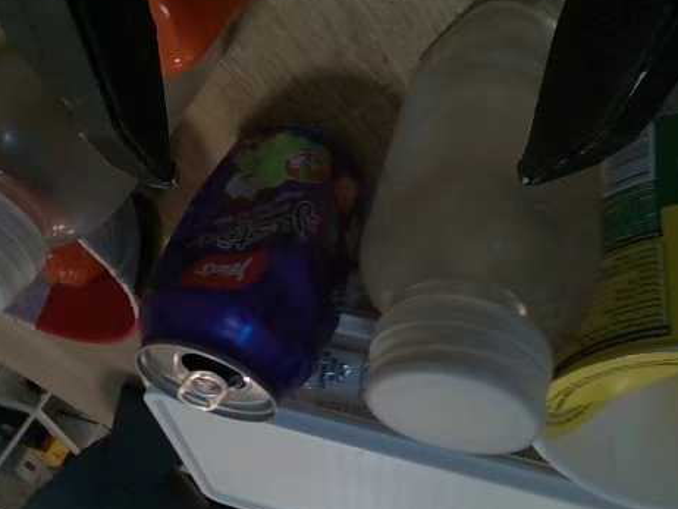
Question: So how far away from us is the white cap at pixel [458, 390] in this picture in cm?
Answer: 11.6 centimeters

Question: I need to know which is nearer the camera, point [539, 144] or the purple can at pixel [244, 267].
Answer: point [539, 144]

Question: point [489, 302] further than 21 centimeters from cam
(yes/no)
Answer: no

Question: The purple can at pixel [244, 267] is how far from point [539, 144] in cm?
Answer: 9.9 centimeters

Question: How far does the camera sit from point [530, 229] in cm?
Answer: 13.1 centimeters

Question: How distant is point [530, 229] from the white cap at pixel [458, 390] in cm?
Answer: 4.0 centimeters

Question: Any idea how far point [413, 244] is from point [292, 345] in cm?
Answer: 6.3 centimeters

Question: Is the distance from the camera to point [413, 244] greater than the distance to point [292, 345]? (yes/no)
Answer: no

